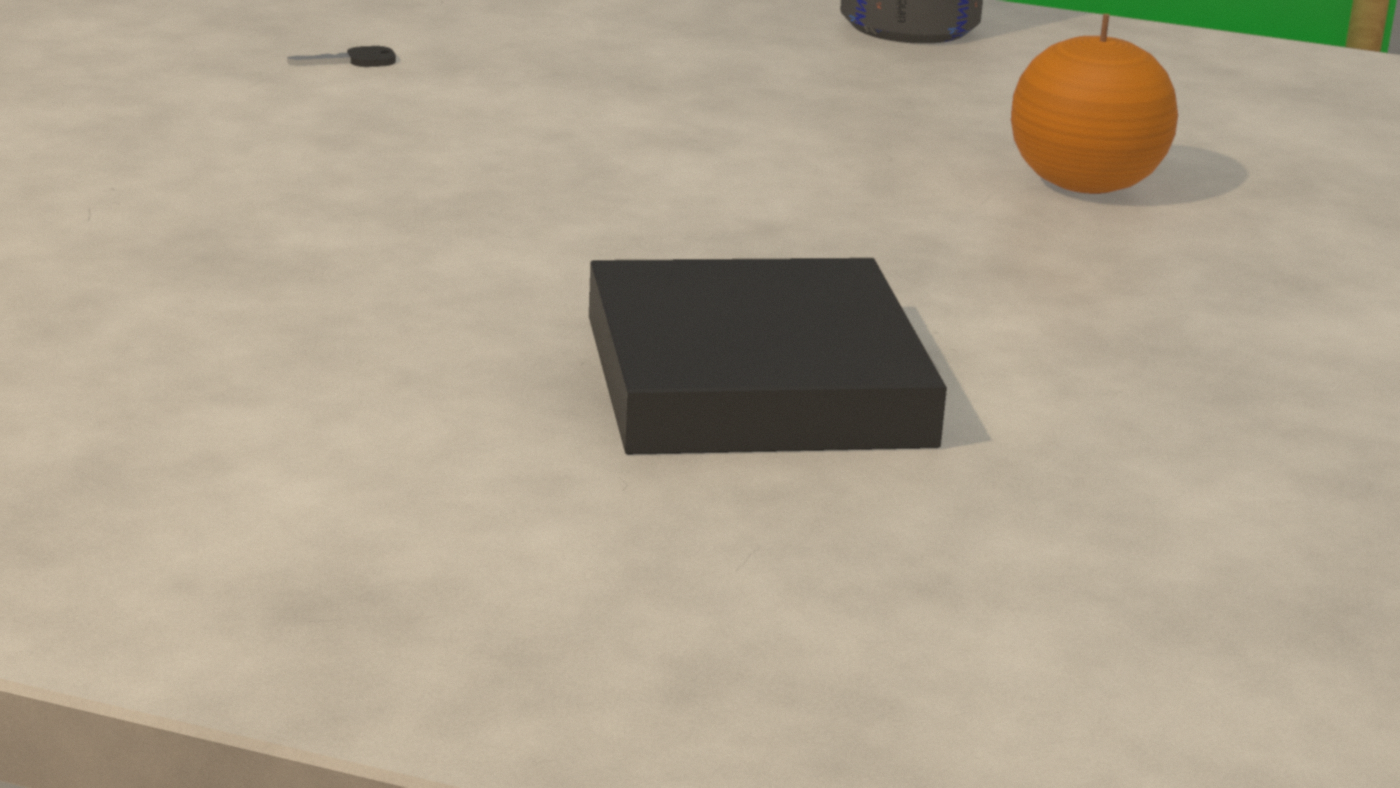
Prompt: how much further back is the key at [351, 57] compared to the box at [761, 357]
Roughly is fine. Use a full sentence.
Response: The distance from the camera to the key at [351, 57] minus the distance to the box at [761, 357] comes out to 12 inches.

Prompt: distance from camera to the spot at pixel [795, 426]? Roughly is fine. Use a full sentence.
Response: The distance from the camera to the spot at pixel [795, 426] is 28 inches.

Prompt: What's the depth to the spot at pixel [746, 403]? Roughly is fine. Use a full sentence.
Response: The depth of the spot at pixel [746, 403] is 28 inches.

